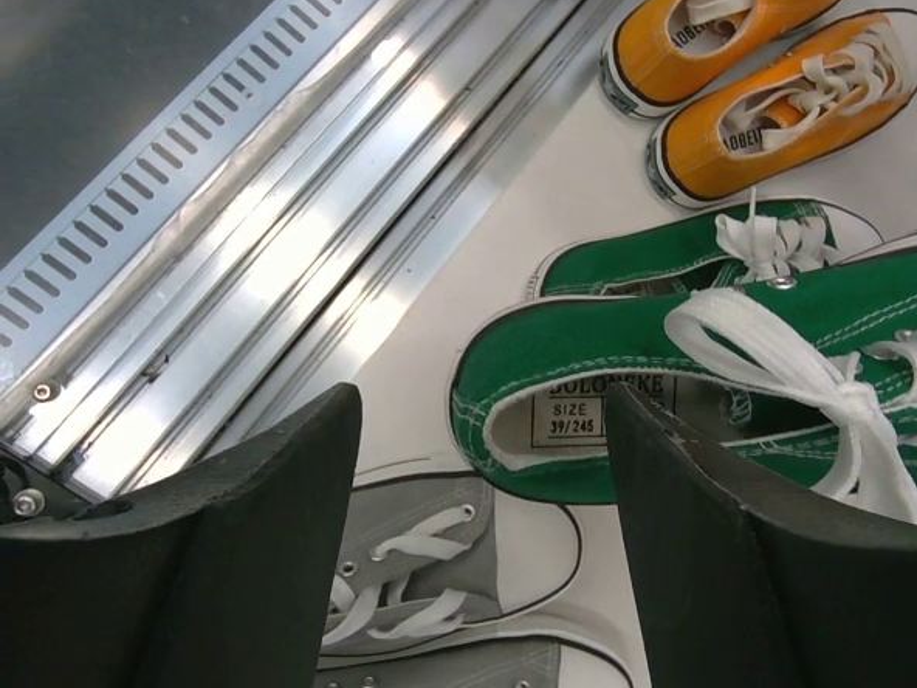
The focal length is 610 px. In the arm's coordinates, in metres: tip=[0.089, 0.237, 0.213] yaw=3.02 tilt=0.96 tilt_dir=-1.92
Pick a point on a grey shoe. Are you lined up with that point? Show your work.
Grey shoe: pixel (445, 555)
Going straight down, the gripper lands at: (456, 396)
Error right in the image ≈ 0.030 m
Error up in the image ≈ -0.088 m
Image right, in the arm's axes = (cos(yaw), sin(yaw)) = (cos(3.02), sin(3.02)) = (-0.993, 0.121)
Image up, in the arm's axes = (-sin(yaw), cos(yaw)) = (-0.121, -0.993)
Move = error right × image right + error up × image up = 0.030 × (-0.993, 0.121) + (-0.088) × (-0.121, -0.993) = (-0.019, 0.091) m
Target = tip + move = (0.089, 0.237) + (-0.019, 0.091) = (0.070, 0.328) m
Distance to move = √((-0.019)² + 0.091²) = 0.093 m
Lined up (within 0.02 m)? 0.093 ≥ 0.02, so no
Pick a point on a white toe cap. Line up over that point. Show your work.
White toe cap: pixel (538, 540)
Going straight down, the gripper lands at: (456, 396)
Error right in the image ≈ 0.082 m
Error up in the image ≈ -0.089 m
Image right, in the arm's axes = (cos(yaw), sin(yaw)) = (cos(3.02), sin(3.02)) = (-0.993, 0.121)
Image up, in the arm's axes = (-sin(yaw), cos(yaw)) = (-0.121, -0.993)
Move = error right × image right + error up × image up = 0.082 × (-0.993, 0.121) + (-0.089) × (-0.121, -0.993) = (-0.071, 0.098) m
Target = tip + move = (0.089, 0.237) + (-0.071, 0.098) = (0.018, 0.335) m
Distance to move = √((-0.071)² + 0.098²) = 0.121 m
Lined up already (within 0.02 m)? 0.121 ≥ 0.02, so no
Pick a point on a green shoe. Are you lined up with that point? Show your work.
Green shoe: pixel (748, 242)
Going straight down, the gripper lands at: (456, 396)
Error right in the image ≈ 0.184 m
Error up in the image ≈ 0.070 m
Image right, in the arm's axes = (cos(yaw), sin(yaw)) = (cos(3.02), sin(3.02)) = (-0.993, 0.121)
Image up, in the arm's axes = (-sin(yaw), cos(yaw)) = (-0.121, -0.993)
Move = error right × image right + error up × image up = 0.184 × (-0.993, 0.121) + 0.070 × (-0.121, -0.993) = (-0.191, -0.047) m
Target = tip + move = (0.089, 0.237) + (-0.191, -0.047) = (-0.102, 0.190) m
Distance to move = √((-0.191)² + (-0.047)²) = 0.197 m
Lined up (within 0.02 m)? 0.197 ≥ 0.02, so no
